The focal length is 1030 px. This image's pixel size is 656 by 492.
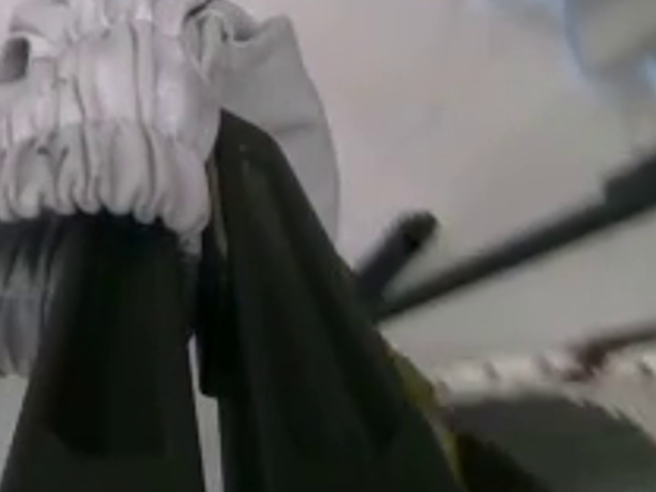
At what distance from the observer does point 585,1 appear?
1.37 meters

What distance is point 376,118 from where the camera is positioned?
1.23 metres

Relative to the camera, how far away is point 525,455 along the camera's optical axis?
0.96 metres

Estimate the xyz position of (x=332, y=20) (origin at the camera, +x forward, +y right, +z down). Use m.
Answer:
(1.247, 0.003, -0.273)

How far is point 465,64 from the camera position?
132.1 centimetres

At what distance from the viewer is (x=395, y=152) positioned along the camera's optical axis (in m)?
1.23

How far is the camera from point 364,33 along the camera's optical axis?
126.5cm

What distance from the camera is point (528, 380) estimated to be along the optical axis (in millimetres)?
670

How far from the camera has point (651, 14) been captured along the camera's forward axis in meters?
1.29

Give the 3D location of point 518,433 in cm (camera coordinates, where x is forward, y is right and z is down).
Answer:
(93.6, 15.5, 15.7)

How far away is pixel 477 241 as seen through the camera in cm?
124.6
